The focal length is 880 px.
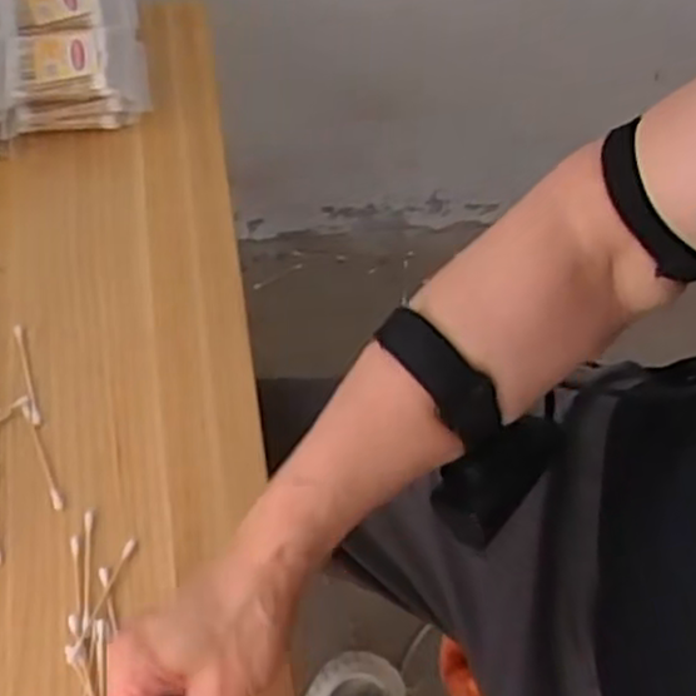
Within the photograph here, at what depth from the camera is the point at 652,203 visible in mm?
350

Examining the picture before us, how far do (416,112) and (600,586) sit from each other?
1.716ft

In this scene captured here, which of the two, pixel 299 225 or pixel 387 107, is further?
pixel 299 225

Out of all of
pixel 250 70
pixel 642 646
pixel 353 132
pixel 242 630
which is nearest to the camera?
pixel 242 630

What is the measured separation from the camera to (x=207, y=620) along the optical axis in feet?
1.175

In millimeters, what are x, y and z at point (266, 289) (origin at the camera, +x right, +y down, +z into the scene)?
(-96, -68, 1031)

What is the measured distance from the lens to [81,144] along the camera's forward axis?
57.5 centimetres

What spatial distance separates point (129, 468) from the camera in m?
0.505

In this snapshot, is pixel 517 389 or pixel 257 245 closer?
pixel 517 389

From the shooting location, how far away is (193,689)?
357 mm

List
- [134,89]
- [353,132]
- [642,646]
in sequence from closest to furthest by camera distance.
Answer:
1. [642,646]
2. [134,89]
3. [353,132]

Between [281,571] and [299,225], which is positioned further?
[299,225]

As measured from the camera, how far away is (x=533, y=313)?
1.221 feet

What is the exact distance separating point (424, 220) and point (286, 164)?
0.192 meters

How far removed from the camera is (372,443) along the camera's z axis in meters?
0.377

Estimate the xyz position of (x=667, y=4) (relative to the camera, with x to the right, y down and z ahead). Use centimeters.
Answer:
(27.6, -29.7, 77.7)

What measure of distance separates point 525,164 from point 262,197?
0.927 feet

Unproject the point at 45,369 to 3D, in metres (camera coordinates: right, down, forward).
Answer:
(-0.182, 0.013, 0.524)

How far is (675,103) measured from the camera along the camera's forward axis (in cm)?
35.1

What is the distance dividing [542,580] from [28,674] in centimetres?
28.3

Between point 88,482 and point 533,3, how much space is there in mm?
526

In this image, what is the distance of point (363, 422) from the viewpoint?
37.7 cm

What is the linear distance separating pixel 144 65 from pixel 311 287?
483 mm
